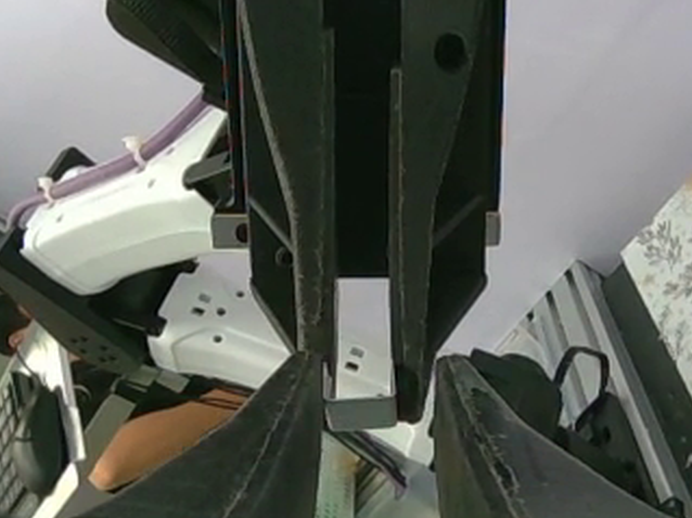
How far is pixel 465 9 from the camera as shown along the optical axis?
188 mm

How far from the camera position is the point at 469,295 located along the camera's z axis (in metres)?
0.21

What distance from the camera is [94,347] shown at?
529 millimetres

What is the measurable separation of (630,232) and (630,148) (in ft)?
0.29

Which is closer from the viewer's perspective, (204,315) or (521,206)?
(204,315)

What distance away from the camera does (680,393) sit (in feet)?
1.94

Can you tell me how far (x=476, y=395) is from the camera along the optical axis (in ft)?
0.38

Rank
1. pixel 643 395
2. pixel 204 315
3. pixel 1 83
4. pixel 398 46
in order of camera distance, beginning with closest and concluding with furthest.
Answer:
pixel 398 46 < pixel 204 315 < pixel 643 395 < pixel 1 83

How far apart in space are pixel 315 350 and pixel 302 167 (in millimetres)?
39

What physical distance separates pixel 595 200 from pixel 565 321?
0.402 feet

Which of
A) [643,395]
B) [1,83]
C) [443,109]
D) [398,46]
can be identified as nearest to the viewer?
[443,109]

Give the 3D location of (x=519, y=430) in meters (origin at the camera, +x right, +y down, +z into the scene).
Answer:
(0.021, 0.021, 0.103)

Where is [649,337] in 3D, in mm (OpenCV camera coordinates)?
(241, 62, 663)

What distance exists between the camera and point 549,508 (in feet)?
0.26

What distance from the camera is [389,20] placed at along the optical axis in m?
0.21

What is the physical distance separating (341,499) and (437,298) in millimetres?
800

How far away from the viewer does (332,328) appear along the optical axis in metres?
0.16

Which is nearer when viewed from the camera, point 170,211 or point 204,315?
point 170,211

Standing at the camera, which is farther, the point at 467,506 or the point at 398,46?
the point at 398,46

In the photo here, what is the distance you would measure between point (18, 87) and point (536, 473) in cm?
77.7

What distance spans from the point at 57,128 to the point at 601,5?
0.50m

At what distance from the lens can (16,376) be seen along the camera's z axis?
2.875 feet

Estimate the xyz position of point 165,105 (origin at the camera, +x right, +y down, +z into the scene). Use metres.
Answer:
(-0.162, -0.139, 0.774)
